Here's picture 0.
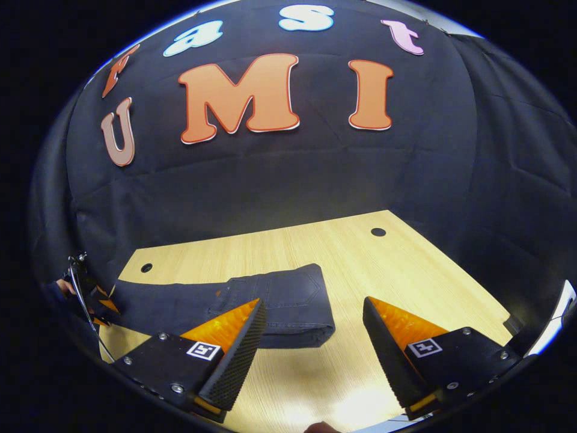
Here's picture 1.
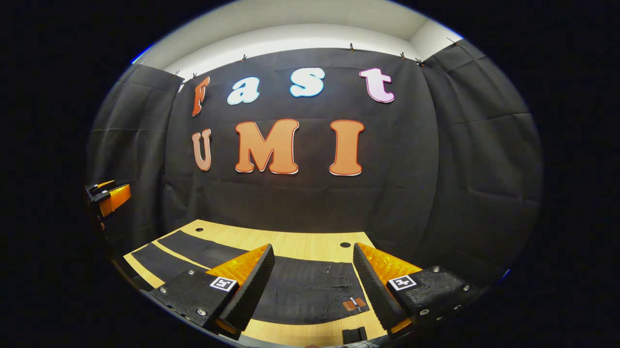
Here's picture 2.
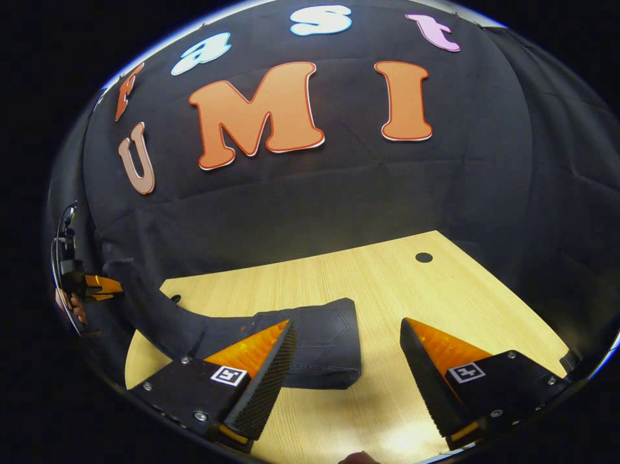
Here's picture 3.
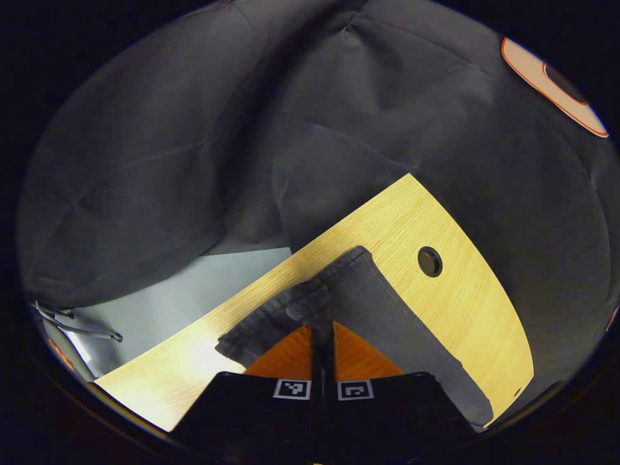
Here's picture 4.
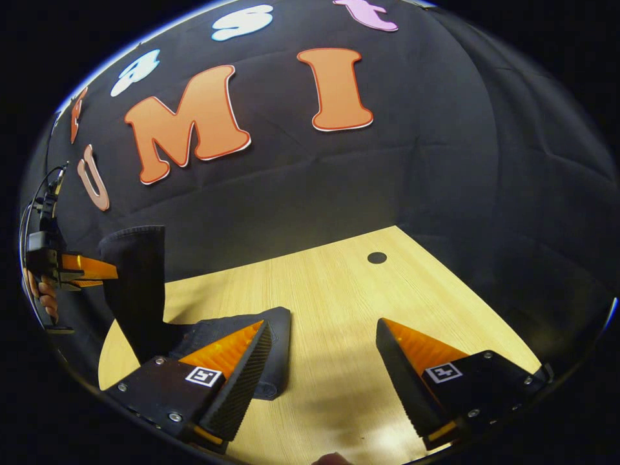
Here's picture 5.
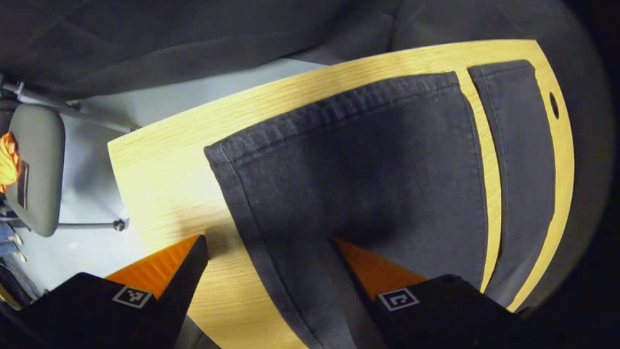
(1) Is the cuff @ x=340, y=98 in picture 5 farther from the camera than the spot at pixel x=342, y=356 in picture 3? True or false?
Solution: true
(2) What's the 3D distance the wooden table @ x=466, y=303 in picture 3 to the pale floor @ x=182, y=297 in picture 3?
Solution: 1262 mm
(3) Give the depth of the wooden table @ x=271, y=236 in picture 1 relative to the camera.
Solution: 770 mm
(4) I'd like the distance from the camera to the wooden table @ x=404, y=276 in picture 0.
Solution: 435 mm
